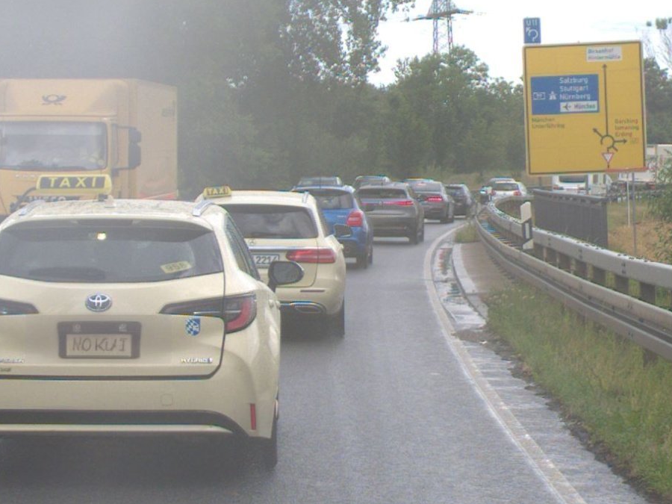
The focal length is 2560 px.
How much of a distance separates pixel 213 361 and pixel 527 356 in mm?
10728

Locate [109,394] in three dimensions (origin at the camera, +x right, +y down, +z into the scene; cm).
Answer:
(-109, 69, 1234)

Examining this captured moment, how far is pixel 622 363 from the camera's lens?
20.0 meters

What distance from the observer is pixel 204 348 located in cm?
1245

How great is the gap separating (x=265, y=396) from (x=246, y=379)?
0.13m

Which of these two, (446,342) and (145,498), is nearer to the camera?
(145,498)

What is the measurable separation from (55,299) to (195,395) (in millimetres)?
824

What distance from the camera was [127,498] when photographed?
40.9 ft

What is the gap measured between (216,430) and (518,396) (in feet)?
21.6

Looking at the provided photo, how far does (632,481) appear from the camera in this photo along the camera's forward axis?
44.3 feet

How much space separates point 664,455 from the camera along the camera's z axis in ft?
44.4

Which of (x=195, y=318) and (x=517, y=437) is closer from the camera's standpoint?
(x=195, y=318)

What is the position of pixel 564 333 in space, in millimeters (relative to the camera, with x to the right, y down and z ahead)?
(2121, 753, 23895)

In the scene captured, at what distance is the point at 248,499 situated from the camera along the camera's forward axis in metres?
12.5

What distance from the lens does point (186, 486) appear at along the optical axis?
41.9 ft

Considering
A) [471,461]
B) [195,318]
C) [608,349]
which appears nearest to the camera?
[195,318]

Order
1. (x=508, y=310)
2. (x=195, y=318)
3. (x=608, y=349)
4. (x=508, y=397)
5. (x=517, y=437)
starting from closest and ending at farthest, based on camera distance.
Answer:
1. (x=195, y=318)
2. (x=517, y=437)
3. (x=508, y=397)
4. (x=608, y=349)
5. (x=508, y=310)

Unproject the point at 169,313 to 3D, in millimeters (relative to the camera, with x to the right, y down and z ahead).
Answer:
(-808, 300, 12427)

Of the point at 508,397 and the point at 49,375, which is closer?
the point at 49,375

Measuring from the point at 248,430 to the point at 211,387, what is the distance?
27 centimetres

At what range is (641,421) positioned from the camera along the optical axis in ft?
49.5

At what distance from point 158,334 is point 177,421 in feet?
1.40

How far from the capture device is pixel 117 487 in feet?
41.8
